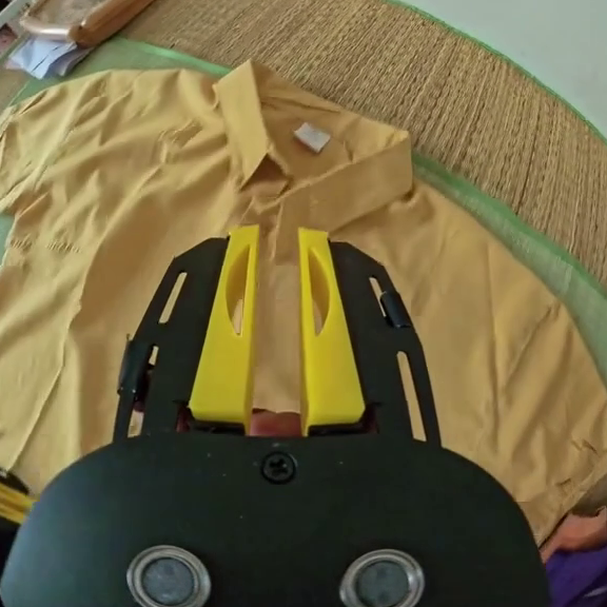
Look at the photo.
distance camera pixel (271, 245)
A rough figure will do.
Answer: That's 29 cm.
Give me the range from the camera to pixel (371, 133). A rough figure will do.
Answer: It's roughly 30 cm from the lens.
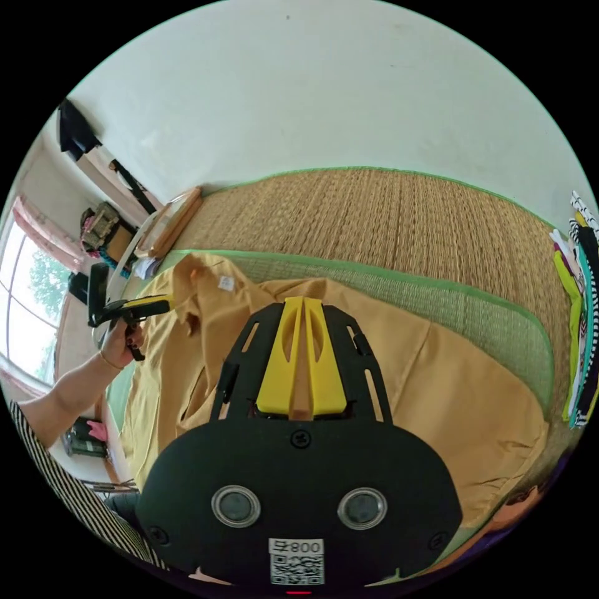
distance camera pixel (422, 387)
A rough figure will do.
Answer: That's 16 cm.
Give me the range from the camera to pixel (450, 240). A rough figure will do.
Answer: It's roughly 21 cm from the lens.
